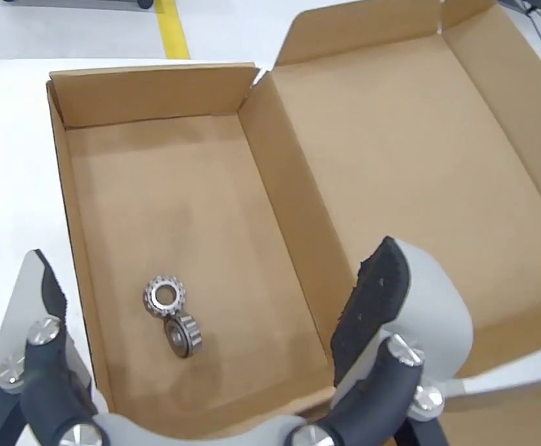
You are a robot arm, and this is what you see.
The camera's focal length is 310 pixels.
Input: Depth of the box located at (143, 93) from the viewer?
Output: 29.5 cm
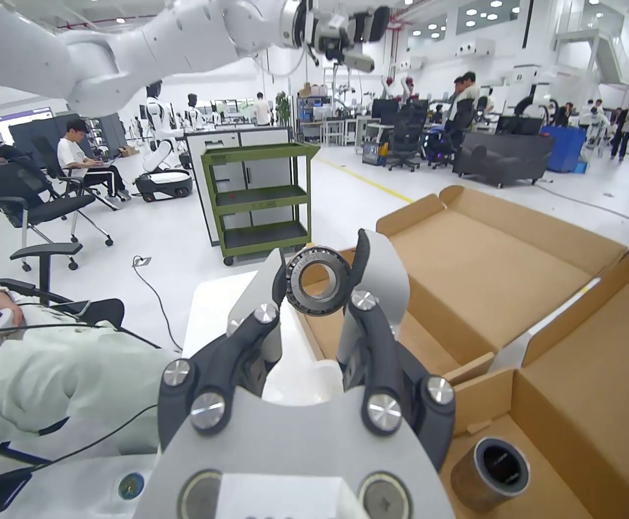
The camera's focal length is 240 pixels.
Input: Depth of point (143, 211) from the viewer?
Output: 261.3 cm
